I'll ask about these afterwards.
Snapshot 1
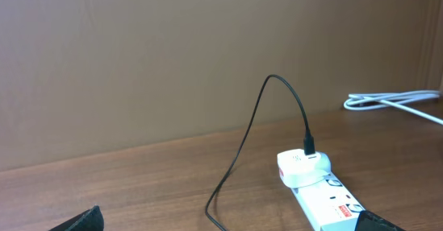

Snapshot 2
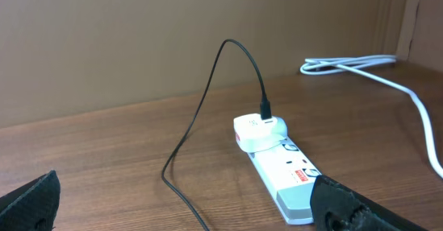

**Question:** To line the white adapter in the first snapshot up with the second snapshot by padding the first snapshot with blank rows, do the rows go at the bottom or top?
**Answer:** bottom

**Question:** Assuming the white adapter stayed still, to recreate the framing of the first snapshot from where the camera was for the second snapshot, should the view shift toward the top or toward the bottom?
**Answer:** toward the top

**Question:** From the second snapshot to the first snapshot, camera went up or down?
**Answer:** up

